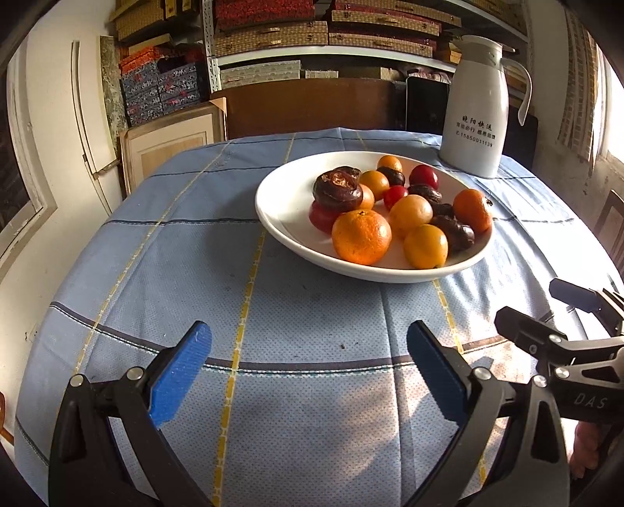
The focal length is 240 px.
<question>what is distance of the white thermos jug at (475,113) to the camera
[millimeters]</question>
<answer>301 millimeters, roughly.</answer>
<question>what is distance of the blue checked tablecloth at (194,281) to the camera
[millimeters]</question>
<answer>200 millimeters, roughly.</answer>
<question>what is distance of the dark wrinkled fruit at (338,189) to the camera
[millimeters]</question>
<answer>181 millimeters, roughly.</answer>
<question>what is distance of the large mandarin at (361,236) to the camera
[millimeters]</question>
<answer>168 millimeters, roughly.</answer>
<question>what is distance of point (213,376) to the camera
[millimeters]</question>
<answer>136 millimeters, roughly.</answer>
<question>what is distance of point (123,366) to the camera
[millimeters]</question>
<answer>133 millimeters, roughly.</answer>
